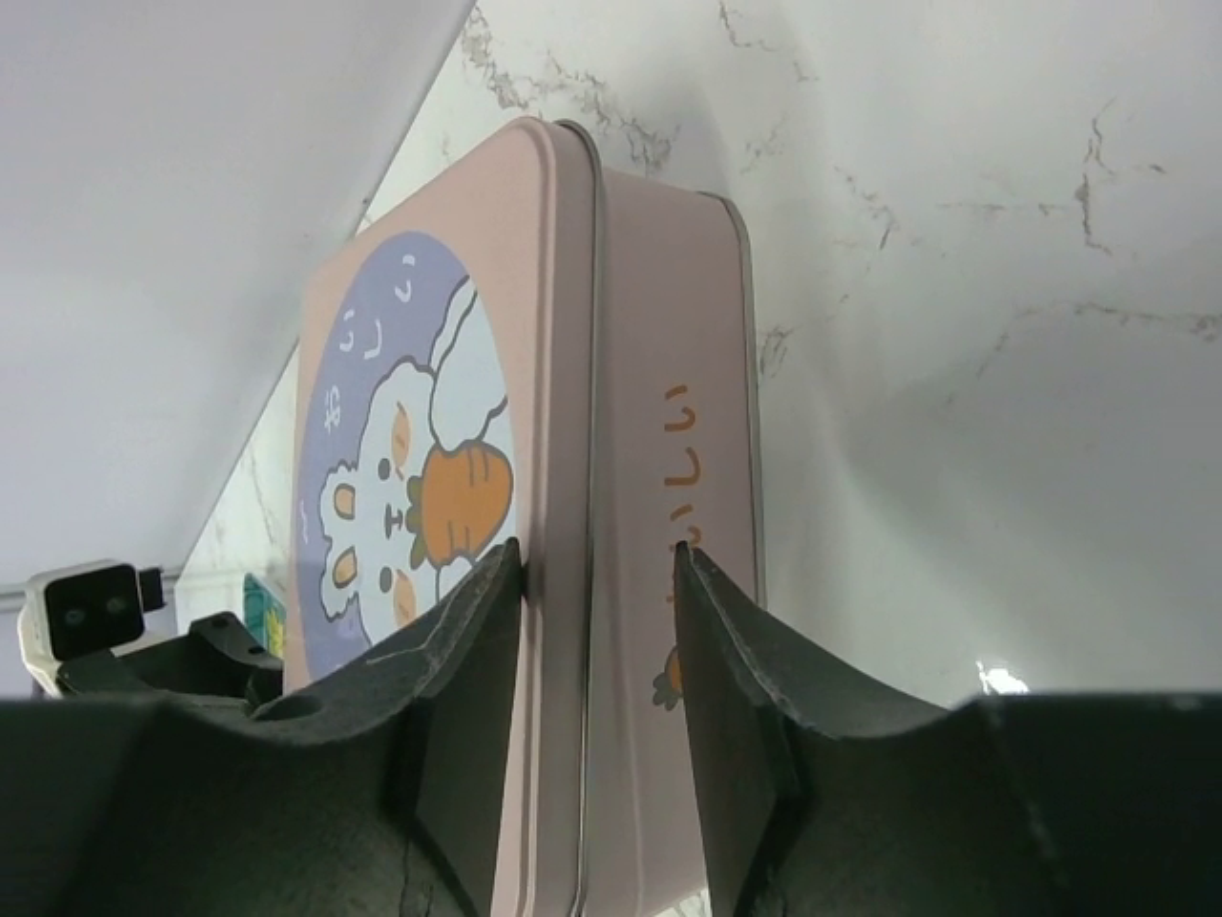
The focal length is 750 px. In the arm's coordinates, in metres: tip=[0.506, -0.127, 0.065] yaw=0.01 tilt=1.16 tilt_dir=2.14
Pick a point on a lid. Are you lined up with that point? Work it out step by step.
Lid: pixel (443, 409)
Where the gripper would land if lowered straight down: (598, 564)
Error right in the image: about -0.049 m
Error up in the image: about 0.033 m
Image right, in the arm's axes = (cos(yaw), sin(yaw)) = (cos(0.01), sin(0.01)) = (1.000, 0.010)
Image up, in the arm's axes = (-sin(yaw), cos(yaw)) = (-0.010, 1.000)
Move = error right * image right + error up * image up = -0.049 * (1.000, 0.010) + 0.033 * (-0.010, 1.000) = (-0.049, 0.033) m
Target = tip + move = (0.506, -0.127) + (-0.049, 0.033) = (0.457, -0.094) m
Length of the move = sqrt((-0.049)^2 + 0.033^2) = 0.059 m
Lined up (within 0.02 m)? 0.059 >= 0.02, so no
